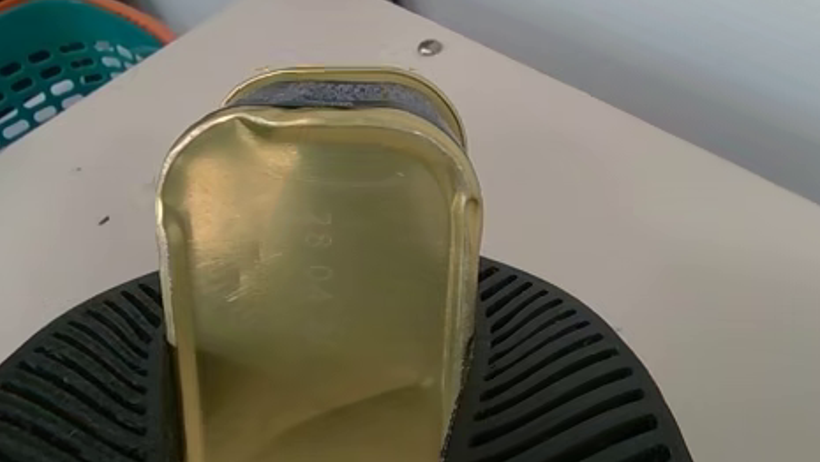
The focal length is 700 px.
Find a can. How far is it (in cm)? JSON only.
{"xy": [320, 205], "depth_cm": 9.4}
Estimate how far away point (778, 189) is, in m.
0.285
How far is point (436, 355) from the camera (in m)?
0.100
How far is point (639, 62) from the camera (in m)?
0.365
